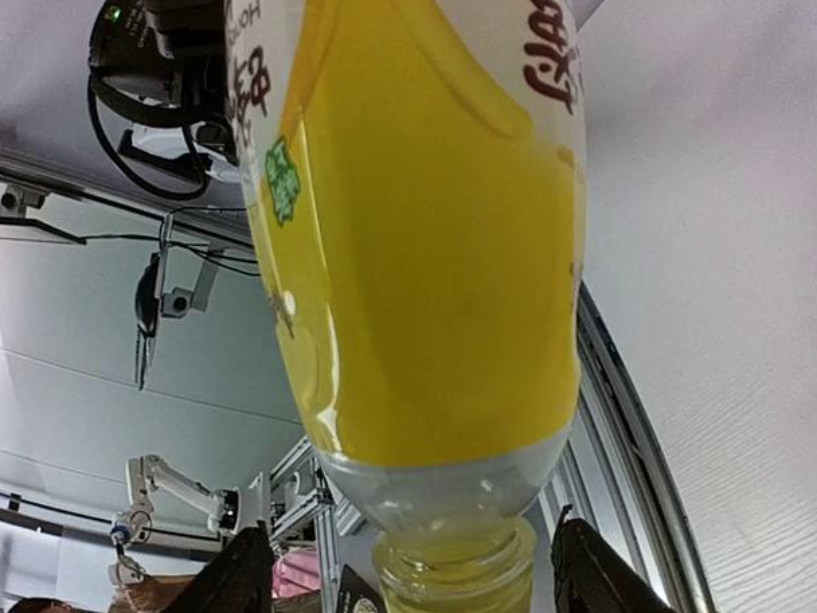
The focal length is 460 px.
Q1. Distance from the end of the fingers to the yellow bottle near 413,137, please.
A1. approx 3.3 in

